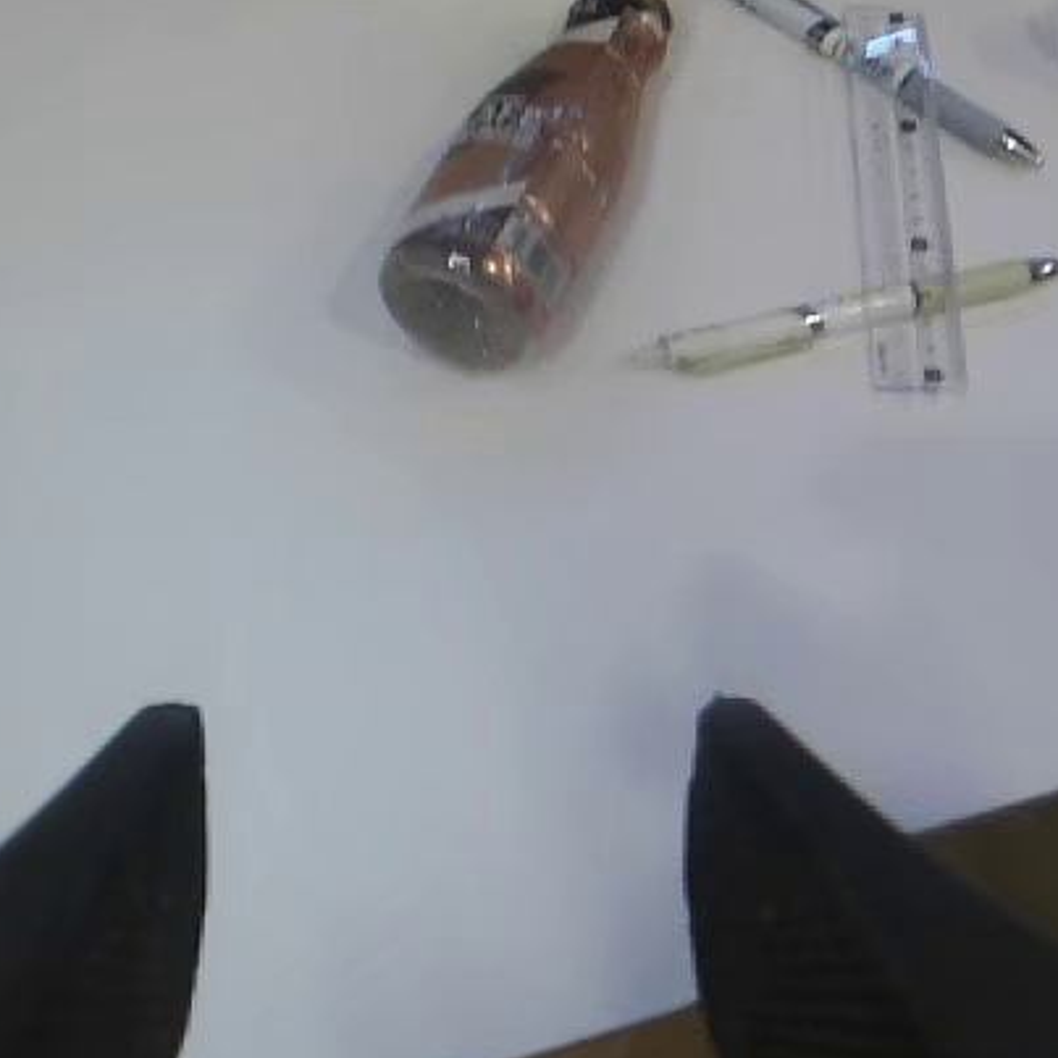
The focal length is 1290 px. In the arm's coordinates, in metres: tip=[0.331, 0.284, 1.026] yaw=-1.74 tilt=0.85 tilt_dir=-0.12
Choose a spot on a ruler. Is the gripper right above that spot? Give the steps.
Ruler: at (912, 313)
Where the gripper would land: (480, 1014)
Error right in the picture ≈ 0.146 m
Error up in the picture ≈ 0.213 m
Picture right, in the arm's axes = (cos(yaw), sin(yaw)) = (cos(-1.74), sin(-1.74)) = (-0.168, -0.986)
Picture up, in the arm's axes = (-sin(yaw), cos(yaw)) = (0.986, -0.168)
Move = error right × picture right + error up × picture up = 0.146 × (-0.168, -0.986) + 0.213 × (0.986, -0.168) = (0.185, -0.180) m
Goal = tip + move = (0.331, 0.284) + (0.185, -0.180) = (0.516, 0.104) m
Length of the move = √(0.185² + (-0.180)²) = 0.258 m
Lined up (within 0.02 m)? 0.258 ≥ 0.02, so no
